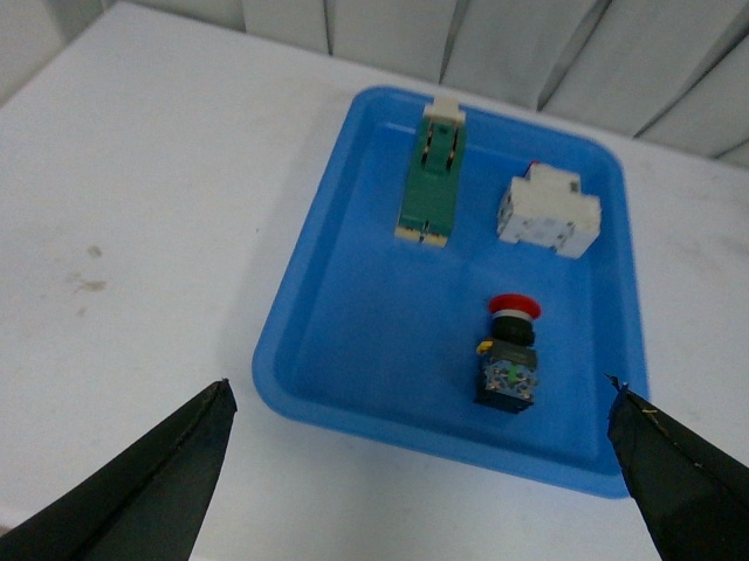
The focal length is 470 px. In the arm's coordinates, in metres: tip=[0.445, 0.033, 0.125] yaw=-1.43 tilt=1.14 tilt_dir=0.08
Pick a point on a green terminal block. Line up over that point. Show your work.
Green terminal block: at (427, 207)
Going straight down, the gripper lands at: (333, 528)
Offset right in the image: about 0.057 m
Offset up in the image: about 0.225 m
Image right, in the arm's axes = (cos(yaw), sin(yaw)) = (cos(-1.43), sin(-1.43)) = (0.140, -0.990)
Image up, in the arm's axes = (-sin(yaw), cos(yaw)) = (0.990, 0.140)
Move = offset right * image right + offset up * image up = 0.057 * (0.140, -0.990) + 0.225 * (0.990, 0.140) = (0.231, -0.025) m
Goal = tip + move = (0.445, 0.033) + (0.231, -0.025) = (0.676, 0.008) m
Distance to move = sqrt(0.231^2 + (-0.025)^2) = 0.232 m
Lined up to begin with (within 0.02 m)? 0.232 >= 0.02, so no
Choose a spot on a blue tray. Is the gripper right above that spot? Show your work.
Blue tray: at (378, 321)
Going straight down, the gripper lands at: (333, 528)
Offset right in the image: about 0.024 m
Offset up in the image: about 0.137 m
Image right, in the arm's axes = (cos(yaw), sin(yaw)) = (cos(-1.43), sin(-1.43)) = (0.140, -0.990)
Image up, in the arm's axes = (-sin(yaw), cos(yaw)) = (0.990, 0.140)
Move = offset right * image right + offset up * image up = 0.024 * (0.140, -0.990) + 0.137 * (0.990, 0.140) = (0.139, -0.005) m
Goal = tip + move = (0.445, 0.033) + (0.139, -0.005) = (0.584, 0.028) m
Distance to move = sqrt(0.139^2 + (-0.005)^2) = 0.139 m
Lined up (within 0.02 m)? 0.139 >= 0.02, so no
